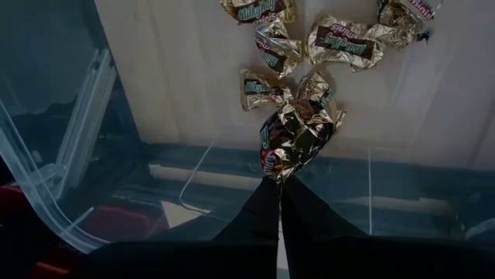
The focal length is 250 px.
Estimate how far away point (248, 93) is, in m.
0.209
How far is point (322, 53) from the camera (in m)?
0.176
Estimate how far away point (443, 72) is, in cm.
17.5
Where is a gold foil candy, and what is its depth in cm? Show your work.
Pixel: (255, 12)
Edge pixels: (227, 12), (295, 12)
Apparent size = 295 - 227 = 68 px
Actual size ≈ 4.9 cm
Depth = focal length * actual size / apparent size = 250 * 4.9 / 68 = 18.0 cm
